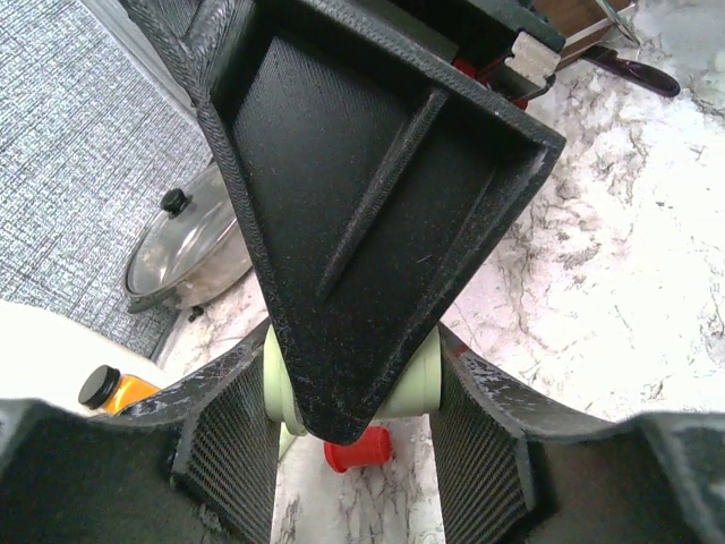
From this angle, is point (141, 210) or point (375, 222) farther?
point (141, 210)

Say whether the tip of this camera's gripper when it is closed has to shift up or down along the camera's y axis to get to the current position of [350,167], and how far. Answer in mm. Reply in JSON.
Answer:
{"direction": "up", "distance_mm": 39}

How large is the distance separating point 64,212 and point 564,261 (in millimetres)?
651

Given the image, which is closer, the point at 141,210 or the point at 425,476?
the point at 425,476

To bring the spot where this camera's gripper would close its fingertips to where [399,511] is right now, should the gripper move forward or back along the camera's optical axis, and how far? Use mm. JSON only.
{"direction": "forward", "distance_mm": 148}

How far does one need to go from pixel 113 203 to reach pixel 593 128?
2.182ft

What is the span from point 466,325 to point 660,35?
1.169 feet

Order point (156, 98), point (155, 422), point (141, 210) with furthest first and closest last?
point (156, 98)
point (141, 210)
point (155, 422)

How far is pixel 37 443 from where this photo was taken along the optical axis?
3.9 cm

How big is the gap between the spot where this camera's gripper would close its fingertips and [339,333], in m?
0.053

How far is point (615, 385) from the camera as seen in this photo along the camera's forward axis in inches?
10.60

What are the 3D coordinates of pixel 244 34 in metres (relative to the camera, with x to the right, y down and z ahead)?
(-0.021, -0.043, 0.079)

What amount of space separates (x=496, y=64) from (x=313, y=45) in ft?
0.145

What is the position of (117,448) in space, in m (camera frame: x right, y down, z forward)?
(-0.026, 0.018, 0.046)

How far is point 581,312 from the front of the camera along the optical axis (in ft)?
1.017

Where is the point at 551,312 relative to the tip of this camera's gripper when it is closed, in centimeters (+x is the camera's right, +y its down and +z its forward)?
(14.4, 1.0, 17.4)

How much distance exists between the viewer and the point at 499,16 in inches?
3.86

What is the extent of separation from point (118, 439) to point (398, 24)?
9.5 centimetres

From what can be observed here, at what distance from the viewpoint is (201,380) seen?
9.1cm

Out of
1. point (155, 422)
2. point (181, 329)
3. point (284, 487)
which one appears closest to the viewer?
point (155, 422)

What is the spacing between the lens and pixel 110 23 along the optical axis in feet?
2.353

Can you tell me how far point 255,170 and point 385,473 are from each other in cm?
28.7

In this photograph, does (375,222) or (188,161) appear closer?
(375,222)

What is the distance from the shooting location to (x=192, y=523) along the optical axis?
69 mm

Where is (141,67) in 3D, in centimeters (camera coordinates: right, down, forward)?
(-38.4, -35.8, 76.3)

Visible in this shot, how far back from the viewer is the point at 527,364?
309 mm

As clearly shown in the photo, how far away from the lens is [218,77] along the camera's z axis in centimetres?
8.0
